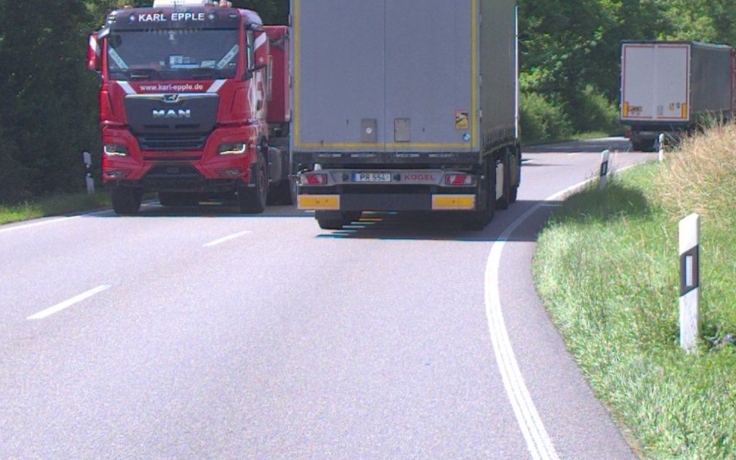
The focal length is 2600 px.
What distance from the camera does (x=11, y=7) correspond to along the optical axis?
46.2 m

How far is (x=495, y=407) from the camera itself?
14.4 m

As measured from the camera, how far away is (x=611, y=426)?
43.7ft

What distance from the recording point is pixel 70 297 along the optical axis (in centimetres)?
2285

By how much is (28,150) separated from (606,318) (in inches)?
1183

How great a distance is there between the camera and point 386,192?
114ft

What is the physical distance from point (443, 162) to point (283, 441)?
2111 cm

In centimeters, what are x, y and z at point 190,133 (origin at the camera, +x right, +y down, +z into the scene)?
(-296, -158, 4321)

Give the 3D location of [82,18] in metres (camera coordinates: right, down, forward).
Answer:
(-5.69, -4.18, 51.72)

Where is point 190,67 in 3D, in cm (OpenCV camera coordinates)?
(-295, -268, 4315)

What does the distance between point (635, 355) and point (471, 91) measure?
711 inches

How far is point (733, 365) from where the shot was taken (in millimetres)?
14450

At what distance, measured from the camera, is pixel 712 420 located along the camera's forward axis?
1245cm

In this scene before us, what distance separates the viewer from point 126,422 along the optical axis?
1337cm

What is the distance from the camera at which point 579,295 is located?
21776mm
